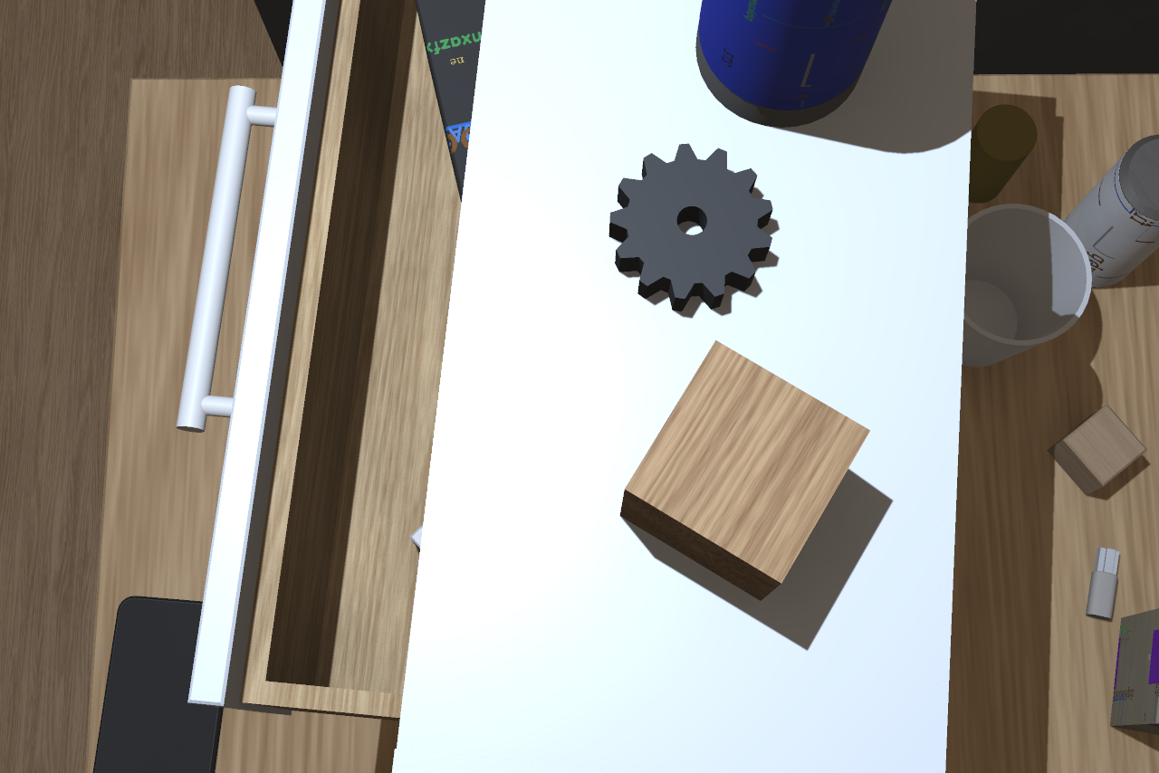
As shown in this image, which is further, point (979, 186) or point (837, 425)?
point (979, 186)

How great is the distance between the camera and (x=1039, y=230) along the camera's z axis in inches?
36.30

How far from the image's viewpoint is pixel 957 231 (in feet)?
1.75

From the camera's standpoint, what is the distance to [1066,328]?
2.924ft

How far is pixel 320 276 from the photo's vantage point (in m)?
0.57

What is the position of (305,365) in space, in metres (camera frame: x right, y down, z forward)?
(-0.099, -0.008, 0.566)

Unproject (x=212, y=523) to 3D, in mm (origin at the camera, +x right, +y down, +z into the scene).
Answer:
(-228, 85, 968)

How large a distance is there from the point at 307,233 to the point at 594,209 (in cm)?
11.4

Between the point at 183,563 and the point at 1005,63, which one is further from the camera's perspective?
the point at 1005,63

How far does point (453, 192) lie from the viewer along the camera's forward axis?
0.69 m

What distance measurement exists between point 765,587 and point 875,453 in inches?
2.74

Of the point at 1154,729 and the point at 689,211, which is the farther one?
the point at 1154,729

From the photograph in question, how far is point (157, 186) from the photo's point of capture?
102.0 cm

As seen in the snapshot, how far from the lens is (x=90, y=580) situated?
179.2cm

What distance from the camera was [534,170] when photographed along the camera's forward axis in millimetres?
539

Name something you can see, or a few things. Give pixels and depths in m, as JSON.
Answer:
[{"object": "block", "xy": [742, 472], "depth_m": 0.461}, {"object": "plug", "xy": [1103, 585], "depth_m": 0.949}]

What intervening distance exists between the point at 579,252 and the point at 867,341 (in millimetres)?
102

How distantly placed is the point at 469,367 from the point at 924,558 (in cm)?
16.2
